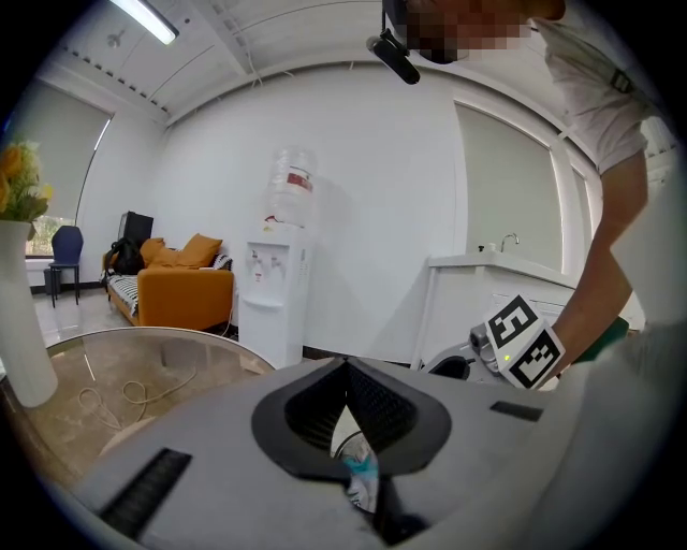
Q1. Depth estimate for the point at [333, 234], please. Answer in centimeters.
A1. The camera is 103.1cm from the point at [333, 234].

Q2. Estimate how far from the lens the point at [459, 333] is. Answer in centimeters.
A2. It's 56.7cm away.

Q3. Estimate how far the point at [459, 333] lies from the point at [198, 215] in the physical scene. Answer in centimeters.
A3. Roughly 216.8cm.

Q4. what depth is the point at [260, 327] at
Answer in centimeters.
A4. Estimated at 76.6cm.

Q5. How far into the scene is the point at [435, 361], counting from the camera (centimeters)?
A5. About 20.5cm.

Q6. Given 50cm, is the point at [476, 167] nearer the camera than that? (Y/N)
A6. N

